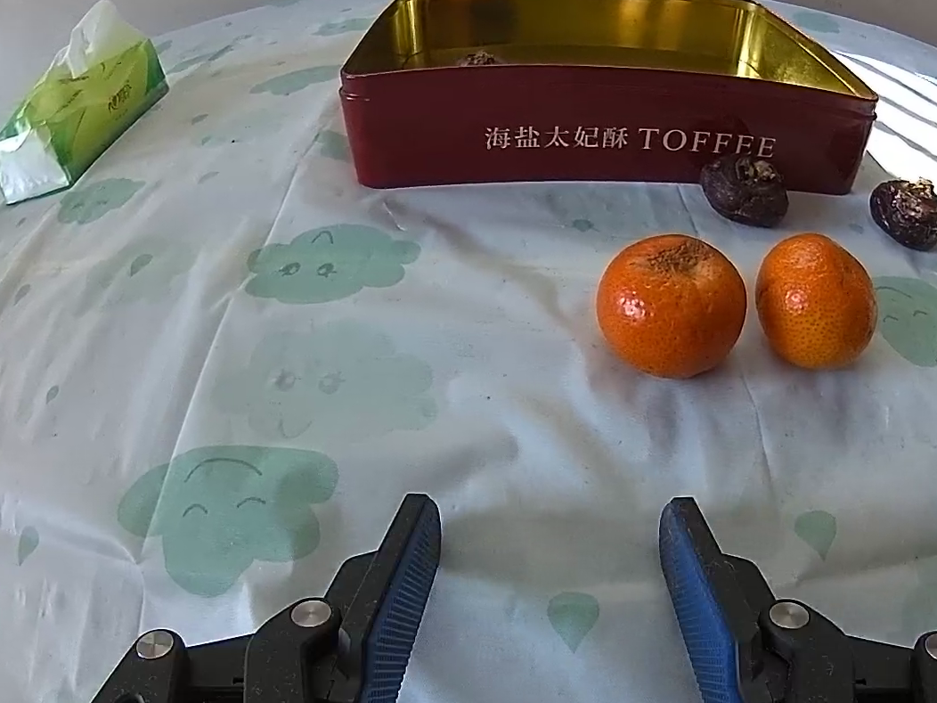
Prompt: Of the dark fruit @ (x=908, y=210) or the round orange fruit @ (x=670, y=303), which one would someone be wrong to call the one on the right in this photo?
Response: the round orange fruit

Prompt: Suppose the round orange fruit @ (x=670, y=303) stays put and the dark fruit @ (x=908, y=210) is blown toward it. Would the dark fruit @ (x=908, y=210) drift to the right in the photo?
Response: no

